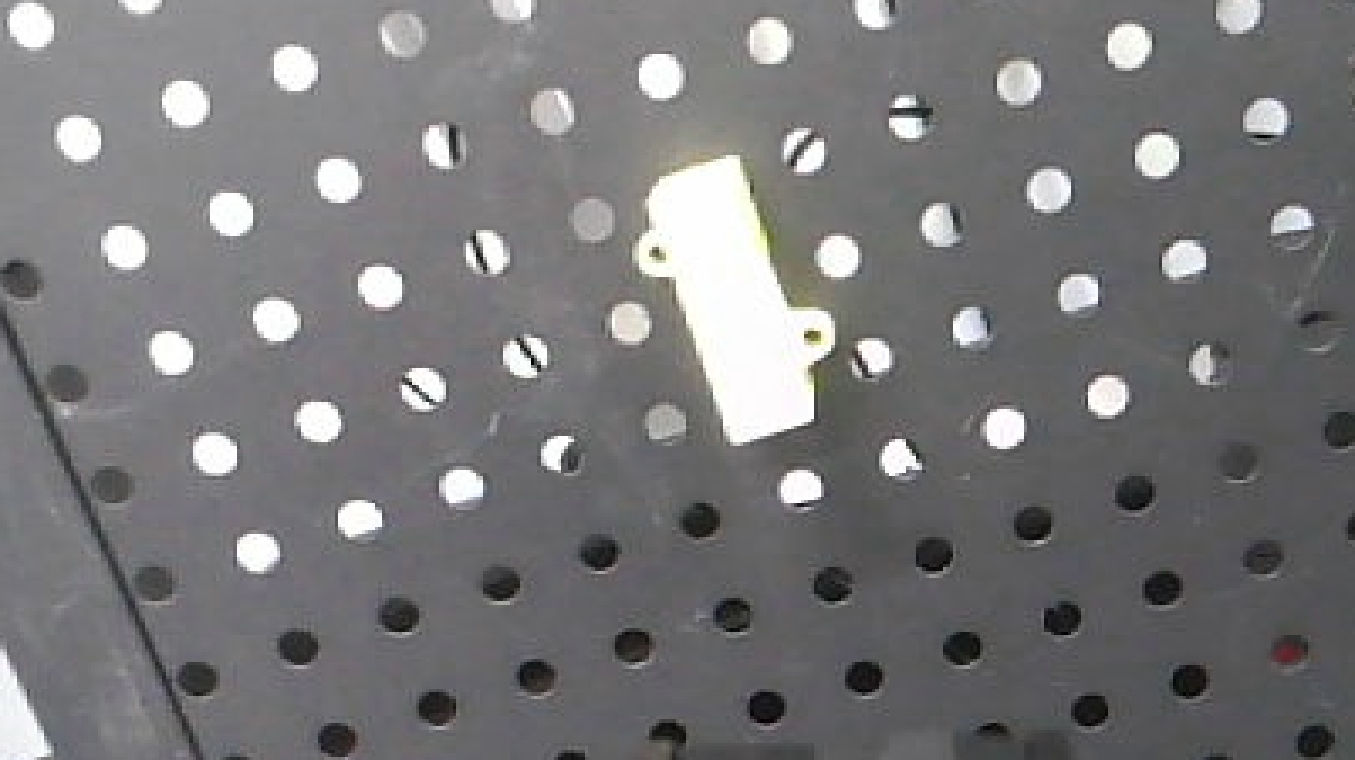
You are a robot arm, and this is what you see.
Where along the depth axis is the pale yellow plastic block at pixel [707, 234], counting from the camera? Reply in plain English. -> It's about 0.219 m away.
